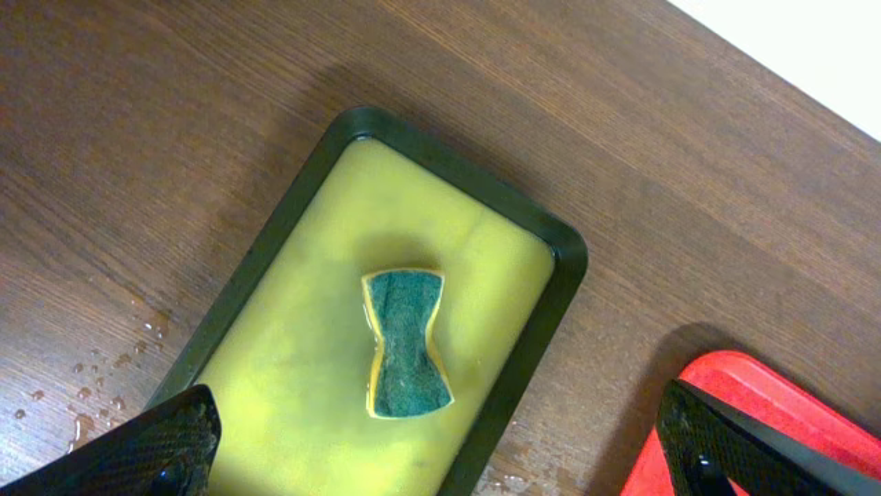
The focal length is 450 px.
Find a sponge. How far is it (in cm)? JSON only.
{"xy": [408, 393], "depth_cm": 27.7}
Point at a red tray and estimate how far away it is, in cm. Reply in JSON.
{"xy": [726, 372], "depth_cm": 34.1}
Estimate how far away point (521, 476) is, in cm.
31.3
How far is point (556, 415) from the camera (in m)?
0.32
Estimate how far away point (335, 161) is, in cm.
30.9
